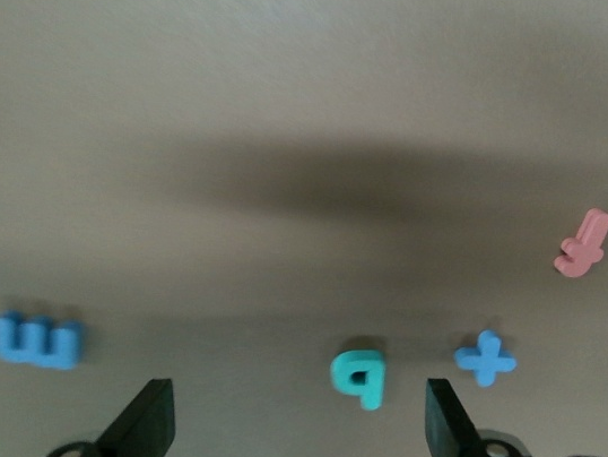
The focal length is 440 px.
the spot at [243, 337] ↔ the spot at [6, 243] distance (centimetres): 11.7
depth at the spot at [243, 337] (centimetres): 22.2
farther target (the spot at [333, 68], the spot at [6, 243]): spot at [6, 243]
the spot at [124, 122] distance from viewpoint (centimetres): 18.6
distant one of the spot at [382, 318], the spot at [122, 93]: spot at [382, 318]
